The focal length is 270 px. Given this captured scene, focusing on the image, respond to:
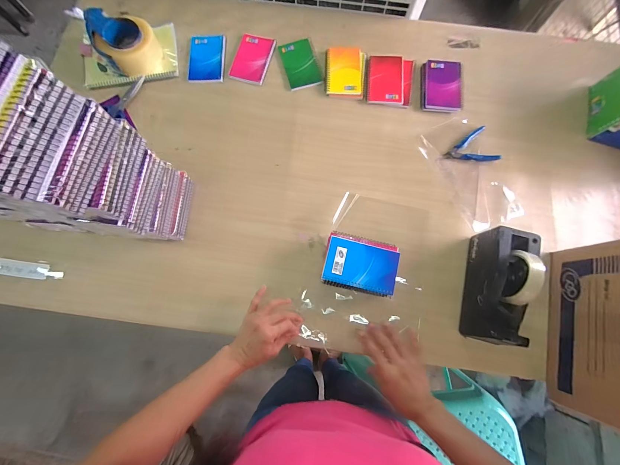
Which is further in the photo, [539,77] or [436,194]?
[539,77]

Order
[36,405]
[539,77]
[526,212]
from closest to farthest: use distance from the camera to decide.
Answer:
1. [526,212]
2. [539,77]
3. [36,405]

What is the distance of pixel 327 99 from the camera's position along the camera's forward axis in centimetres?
63.9

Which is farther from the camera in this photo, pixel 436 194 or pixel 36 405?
pixel 36 405

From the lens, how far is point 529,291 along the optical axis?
0.433 meters

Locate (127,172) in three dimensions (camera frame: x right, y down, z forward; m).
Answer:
(-0.265, -0.087, 0.385)

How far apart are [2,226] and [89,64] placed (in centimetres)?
43.3

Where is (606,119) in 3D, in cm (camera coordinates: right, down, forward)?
(67.4, -25.8, 60.3)

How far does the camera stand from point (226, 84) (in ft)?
2.146

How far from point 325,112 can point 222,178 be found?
0.938 ft

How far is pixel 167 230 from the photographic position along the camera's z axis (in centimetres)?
49.5

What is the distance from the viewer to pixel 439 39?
28.05 inches

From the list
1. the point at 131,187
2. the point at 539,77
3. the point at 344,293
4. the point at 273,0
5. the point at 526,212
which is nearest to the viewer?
the point at 131,187

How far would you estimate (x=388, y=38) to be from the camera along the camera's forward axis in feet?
2.309

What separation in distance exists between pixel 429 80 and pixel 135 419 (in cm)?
86.7

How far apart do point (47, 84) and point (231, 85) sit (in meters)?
0.448

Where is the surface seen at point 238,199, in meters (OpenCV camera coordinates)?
(-0.158, -0.073, 0.589)

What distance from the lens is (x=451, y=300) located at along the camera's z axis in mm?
537

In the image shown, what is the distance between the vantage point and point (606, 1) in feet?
4.081

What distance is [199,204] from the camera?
0.579 m

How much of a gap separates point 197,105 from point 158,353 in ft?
4.331

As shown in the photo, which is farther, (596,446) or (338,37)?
(596,446)

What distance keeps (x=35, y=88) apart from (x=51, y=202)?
0.113 metres
